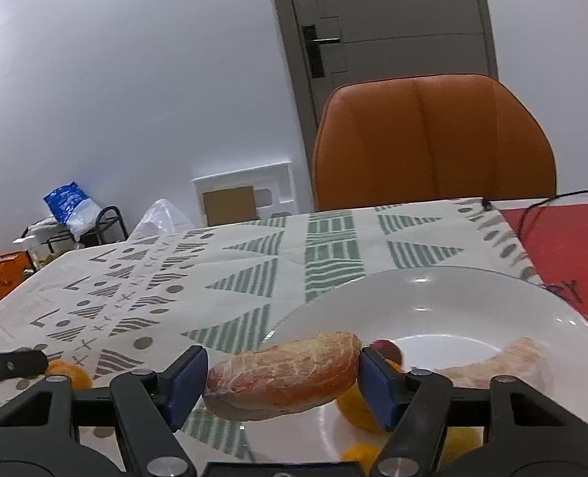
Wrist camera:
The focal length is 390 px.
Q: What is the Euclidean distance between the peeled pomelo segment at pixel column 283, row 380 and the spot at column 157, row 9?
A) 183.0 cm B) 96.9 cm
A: A)
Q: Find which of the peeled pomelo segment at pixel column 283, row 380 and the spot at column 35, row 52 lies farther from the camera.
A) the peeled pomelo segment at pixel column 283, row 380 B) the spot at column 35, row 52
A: B)
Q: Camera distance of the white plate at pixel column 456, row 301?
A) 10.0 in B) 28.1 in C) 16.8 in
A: A)
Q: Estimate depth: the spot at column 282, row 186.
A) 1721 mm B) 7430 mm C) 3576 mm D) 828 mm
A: A)
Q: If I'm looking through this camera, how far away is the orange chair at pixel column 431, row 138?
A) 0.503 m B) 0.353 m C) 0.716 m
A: C)
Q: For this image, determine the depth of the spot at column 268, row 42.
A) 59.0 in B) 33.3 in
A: A)
